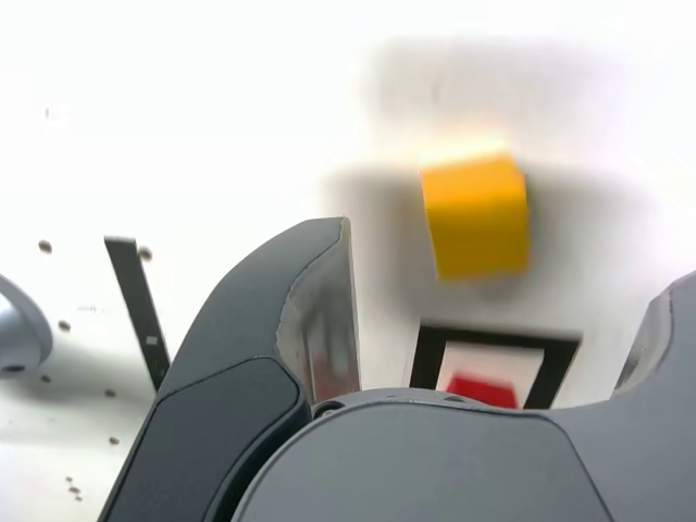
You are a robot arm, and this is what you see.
(1) Can you estimate how far the black strip @ [122, 249] is from the yellow cube @ [474, 198]?
Solution: 0.20 m.
(2) In the real world, how wide is the yellow cube?
Solution: 0.04 m.
(3) Which is closer to the camera if you compare the yellow cube and the black strip @ [122, 249]?
Solution: The yellow cube.
